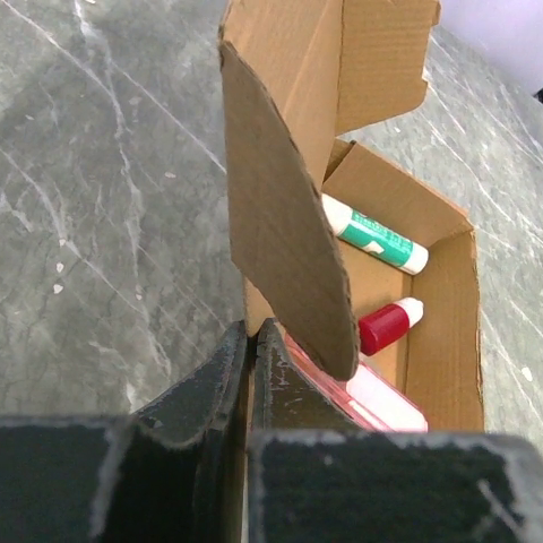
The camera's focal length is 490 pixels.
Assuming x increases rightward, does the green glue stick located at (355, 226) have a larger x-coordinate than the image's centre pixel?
Yes
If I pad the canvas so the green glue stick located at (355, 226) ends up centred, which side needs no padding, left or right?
Left
